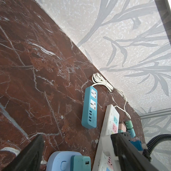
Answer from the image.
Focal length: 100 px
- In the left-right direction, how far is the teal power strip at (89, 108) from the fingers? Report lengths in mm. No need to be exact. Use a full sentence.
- To line the gripper up with the teal power strip at (89, 108), it needs to move 38 mm right.
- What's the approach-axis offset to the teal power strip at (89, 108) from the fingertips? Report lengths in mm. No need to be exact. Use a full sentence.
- Moving straight along its axis, the tool tip reaches the level of the teal power strip at (89, 108) after 223 mm.
